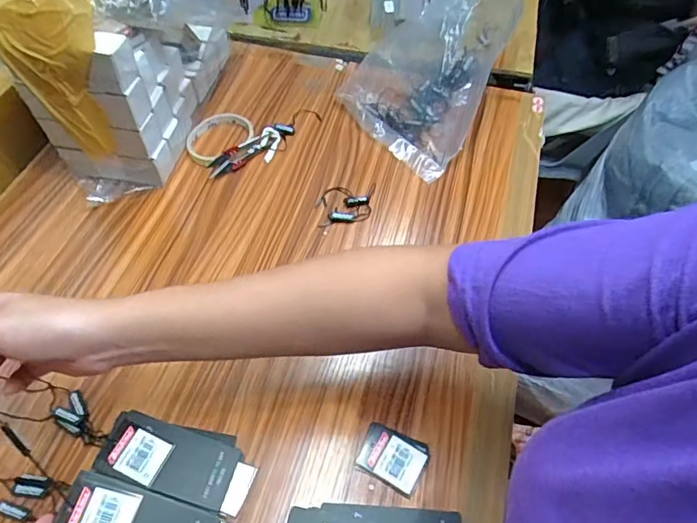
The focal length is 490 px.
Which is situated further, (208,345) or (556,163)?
(556,163)

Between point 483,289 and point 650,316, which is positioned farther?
point 483,289

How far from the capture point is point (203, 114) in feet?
2.239

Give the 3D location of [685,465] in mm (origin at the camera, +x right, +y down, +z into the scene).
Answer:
(139, 84, 211)

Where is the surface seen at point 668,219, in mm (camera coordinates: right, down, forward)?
(167, -22, 265)

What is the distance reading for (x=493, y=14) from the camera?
31.35 inches

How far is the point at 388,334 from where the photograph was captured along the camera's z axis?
347 mm

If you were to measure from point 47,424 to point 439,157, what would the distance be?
1.648ft

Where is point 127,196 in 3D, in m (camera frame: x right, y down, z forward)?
(-0.264, -0.078, 0.577)

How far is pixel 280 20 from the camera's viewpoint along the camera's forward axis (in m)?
0.769

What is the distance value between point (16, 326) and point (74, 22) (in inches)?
11.50

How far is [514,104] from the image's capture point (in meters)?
0.690

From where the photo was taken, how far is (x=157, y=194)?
0.584m

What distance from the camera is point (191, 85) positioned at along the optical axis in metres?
0.638

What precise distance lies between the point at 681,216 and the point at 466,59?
53.8cm

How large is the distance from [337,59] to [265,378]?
50.8cm

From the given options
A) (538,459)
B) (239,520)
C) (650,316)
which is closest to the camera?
(650,316)

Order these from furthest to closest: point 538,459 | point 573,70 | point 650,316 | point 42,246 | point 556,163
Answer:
point 556,163, point 573,70, point 42,246, point 538,459, point 650,316

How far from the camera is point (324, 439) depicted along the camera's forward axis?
0.426 meters

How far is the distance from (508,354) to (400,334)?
7.3 centimetres

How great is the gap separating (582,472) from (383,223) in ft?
1.162

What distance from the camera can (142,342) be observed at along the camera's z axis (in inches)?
12.54
